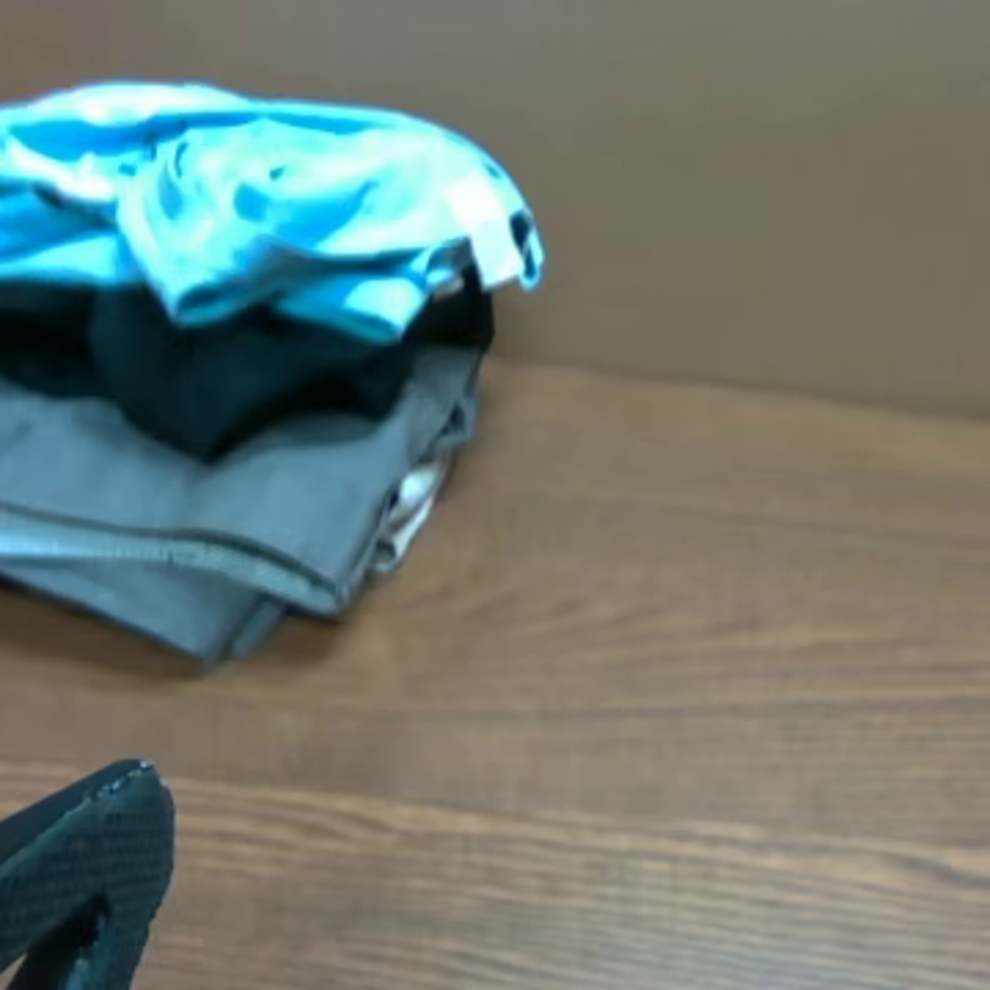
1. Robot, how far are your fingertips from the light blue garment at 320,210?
~30.8 centimetres
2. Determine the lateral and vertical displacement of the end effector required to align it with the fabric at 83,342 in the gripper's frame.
Left by 21.3 centimetres, down by 3.1 centimetres
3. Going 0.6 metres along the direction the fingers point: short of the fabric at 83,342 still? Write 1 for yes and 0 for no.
0
